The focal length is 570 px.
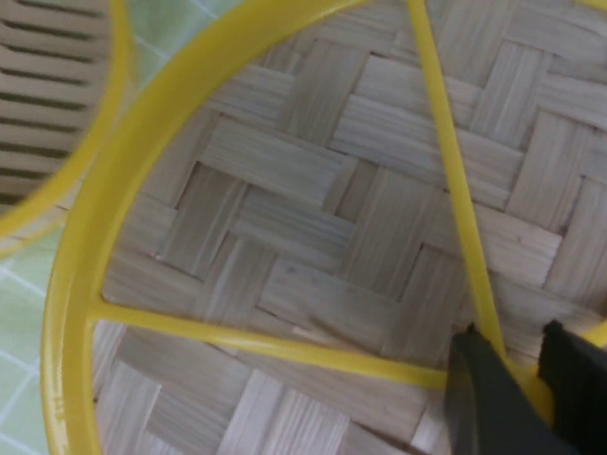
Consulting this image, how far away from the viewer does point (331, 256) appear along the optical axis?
0.155m

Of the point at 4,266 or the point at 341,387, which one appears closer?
the point at 341,387

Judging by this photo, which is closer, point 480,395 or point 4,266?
point 480,395

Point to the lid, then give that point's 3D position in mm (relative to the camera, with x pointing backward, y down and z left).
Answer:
[317,189], at (-158, -11, -4)

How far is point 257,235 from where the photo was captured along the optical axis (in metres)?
0.157

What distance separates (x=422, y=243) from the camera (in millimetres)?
152

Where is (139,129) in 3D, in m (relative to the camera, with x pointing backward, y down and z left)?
(-0.160, -0.028, 0.046)

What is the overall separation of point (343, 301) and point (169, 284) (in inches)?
1.90

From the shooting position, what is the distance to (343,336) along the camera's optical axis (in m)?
0.149

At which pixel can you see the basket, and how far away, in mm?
(19, 126), 327 mm

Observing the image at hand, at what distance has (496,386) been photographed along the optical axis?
91 mm

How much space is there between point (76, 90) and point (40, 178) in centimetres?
5.6

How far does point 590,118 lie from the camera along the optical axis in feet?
0.520

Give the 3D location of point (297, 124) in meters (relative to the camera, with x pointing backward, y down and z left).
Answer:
(-0.158, -0.028, 0.002)

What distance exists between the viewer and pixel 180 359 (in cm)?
15.6

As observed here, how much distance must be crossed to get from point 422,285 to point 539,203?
0.038 m

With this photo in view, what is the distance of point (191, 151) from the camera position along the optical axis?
0.521 feet

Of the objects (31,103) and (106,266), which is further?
(31,103)

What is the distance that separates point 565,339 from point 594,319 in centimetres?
5.3
